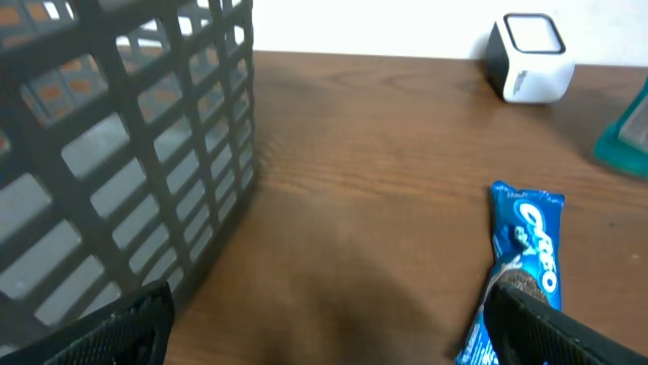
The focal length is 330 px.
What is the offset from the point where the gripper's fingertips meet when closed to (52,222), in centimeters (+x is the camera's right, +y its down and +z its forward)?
(-9.0, -2.1, 1.3)

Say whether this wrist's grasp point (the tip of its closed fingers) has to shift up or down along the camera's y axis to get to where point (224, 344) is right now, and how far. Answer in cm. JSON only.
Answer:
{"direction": "down", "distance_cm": 7.7}

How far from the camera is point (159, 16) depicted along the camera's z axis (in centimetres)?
12.9

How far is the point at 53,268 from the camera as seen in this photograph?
4.59 inches

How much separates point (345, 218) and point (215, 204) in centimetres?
12.7

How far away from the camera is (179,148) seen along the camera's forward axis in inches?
6.45

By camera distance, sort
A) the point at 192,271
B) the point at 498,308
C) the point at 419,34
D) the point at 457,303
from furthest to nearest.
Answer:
the point at 419,34, the point at 457,303, the point at 192,271, the point at 498,308

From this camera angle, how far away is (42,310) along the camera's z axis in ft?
0.383

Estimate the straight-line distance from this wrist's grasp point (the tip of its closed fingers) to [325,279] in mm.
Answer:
173

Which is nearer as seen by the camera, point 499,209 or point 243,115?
point 243,115

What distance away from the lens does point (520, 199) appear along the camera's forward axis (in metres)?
0.293

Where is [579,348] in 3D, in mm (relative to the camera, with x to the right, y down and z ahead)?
(47, 31, 61)

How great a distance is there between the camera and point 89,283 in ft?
0.432

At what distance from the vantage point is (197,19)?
0.159m

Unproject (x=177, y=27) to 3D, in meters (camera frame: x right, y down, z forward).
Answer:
(-0.064, -0.067, 0.140)

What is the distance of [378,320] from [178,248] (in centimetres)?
14.7

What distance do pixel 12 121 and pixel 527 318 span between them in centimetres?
14.2

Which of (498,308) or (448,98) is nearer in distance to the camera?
(498,308)

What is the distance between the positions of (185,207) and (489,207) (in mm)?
276

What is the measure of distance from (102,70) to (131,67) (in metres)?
0.016

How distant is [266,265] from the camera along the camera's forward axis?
0.271m

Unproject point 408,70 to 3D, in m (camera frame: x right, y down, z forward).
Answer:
(0.135, -0.184, 0.538)

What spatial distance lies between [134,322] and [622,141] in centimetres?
44.5

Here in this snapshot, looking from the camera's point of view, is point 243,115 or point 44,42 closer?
point 44,42

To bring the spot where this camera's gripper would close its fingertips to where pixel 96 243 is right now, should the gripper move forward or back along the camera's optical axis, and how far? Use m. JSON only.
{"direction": "forward", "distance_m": 0.034}

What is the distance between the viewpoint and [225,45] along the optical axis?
0.183m

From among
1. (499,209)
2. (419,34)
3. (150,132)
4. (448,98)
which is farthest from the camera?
(419,34)
